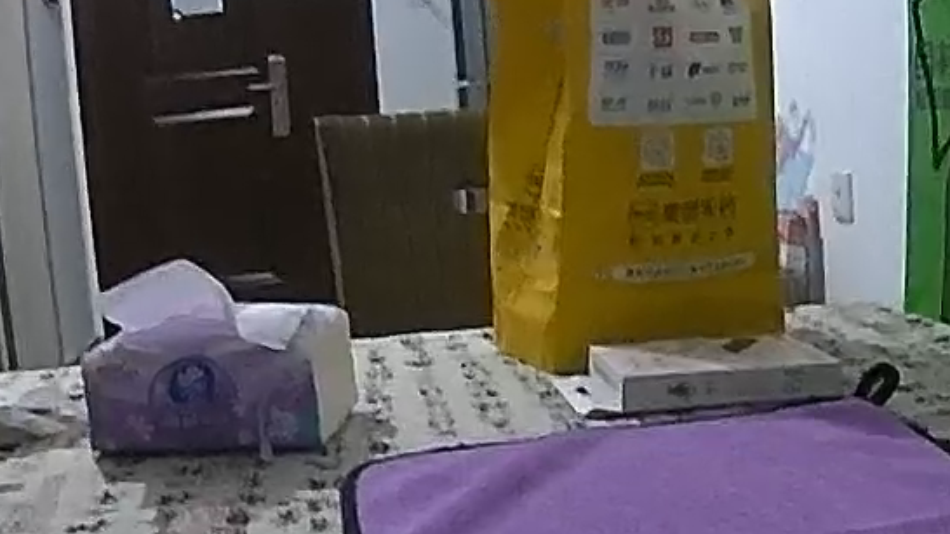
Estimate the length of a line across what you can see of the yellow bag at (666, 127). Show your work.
Actual size: about 18.7 cm
Endpoints: (490, 135), (772, 123)
Apparent size = sqrt((772 - 490)^2 + (135 - 123)^2) = 282 px
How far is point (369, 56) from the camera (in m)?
4.802
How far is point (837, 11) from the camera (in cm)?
208.2
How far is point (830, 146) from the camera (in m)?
2.243
